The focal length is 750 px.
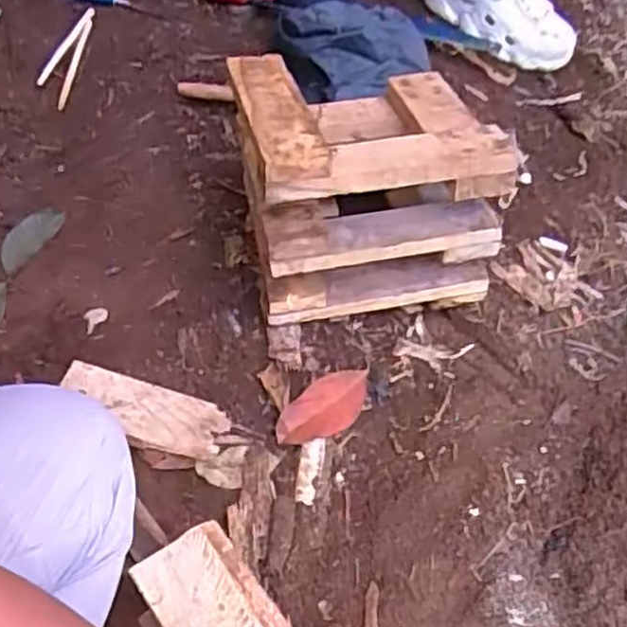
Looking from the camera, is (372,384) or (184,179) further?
(184,179)

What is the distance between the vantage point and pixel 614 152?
118.9 centimetres

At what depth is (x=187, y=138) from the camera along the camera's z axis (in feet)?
3.45

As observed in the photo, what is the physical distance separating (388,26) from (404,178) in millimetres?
434

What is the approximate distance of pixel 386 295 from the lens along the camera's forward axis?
829 millimetres

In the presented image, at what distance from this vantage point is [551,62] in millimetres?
1278

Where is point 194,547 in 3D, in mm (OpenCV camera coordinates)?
(-91, 180, 546)

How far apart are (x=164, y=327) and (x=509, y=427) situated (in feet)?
1.25

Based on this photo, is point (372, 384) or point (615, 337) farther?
point (615, 337)

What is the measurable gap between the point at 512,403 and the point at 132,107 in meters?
0.65

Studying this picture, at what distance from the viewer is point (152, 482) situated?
27.22 inches

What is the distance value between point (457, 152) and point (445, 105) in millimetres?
133

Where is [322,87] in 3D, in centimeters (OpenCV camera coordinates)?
(0.8, -28.6, 106.9)

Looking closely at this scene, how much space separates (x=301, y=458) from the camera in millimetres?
718

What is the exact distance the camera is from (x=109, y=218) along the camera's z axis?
35.98 inches

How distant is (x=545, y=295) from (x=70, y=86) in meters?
0.68

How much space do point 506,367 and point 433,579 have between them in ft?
0.86

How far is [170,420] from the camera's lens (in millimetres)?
728

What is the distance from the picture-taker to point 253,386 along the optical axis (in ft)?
2.58

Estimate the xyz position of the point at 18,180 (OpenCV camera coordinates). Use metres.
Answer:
(-0.359, -0.154, 0.935)
